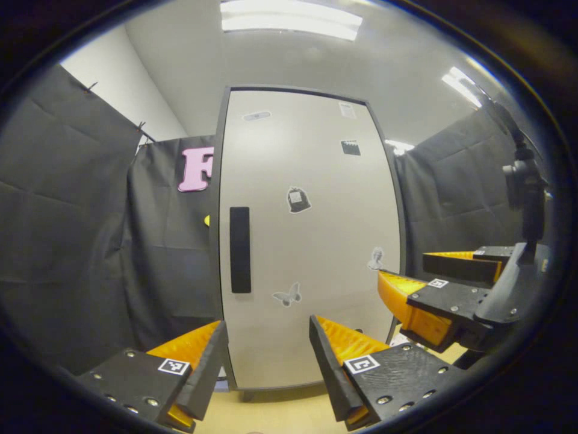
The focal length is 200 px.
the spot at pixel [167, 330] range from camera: 79.1cm.
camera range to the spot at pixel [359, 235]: 38.1cm.
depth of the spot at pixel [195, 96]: 192.9cm.
